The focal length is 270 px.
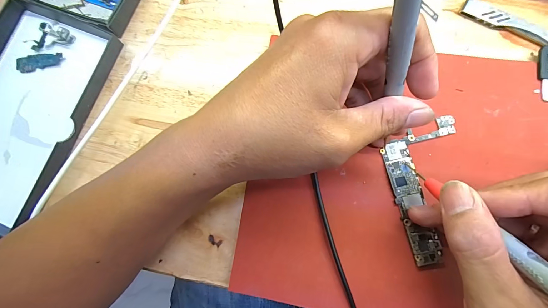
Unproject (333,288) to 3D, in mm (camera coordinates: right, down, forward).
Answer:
(40, 91, 184)

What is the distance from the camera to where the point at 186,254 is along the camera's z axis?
20.3 centimetres

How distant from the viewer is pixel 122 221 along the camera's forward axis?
135mm

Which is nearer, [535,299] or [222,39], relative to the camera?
[535,299]

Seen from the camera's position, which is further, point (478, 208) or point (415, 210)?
point (415, 210)

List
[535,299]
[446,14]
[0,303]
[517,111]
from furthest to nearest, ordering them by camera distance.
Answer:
[446,14] → [517,111] → [0,303] → [535,299]

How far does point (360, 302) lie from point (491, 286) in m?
0.082

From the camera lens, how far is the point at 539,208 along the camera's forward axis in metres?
0.122

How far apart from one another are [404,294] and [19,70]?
1.142ft

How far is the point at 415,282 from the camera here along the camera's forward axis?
0.592 ft

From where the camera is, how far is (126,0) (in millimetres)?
221

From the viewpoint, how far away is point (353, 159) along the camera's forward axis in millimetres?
196

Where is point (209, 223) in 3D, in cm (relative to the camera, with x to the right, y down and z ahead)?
(-4.9, 5.3, 20.5)

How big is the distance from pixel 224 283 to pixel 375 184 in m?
0.132

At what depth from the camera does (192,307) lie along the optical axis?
1.116 ft

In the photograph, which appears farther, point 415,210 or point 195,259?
point 195,259

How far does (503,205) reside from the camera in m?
0.131

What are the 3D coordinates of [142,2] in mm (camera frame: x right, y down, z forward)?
(-115, -132, 236)

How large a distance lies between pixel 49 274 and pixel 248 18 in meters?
0.221

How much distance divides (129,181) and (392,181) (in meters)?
0.164

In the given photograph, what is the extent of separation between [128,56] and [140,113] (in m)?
0.053

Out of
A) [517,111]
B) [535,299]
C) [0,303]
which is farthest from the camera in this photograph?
[517,111]

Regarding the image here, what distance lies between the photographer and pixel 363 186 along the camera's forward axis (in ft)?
0.633
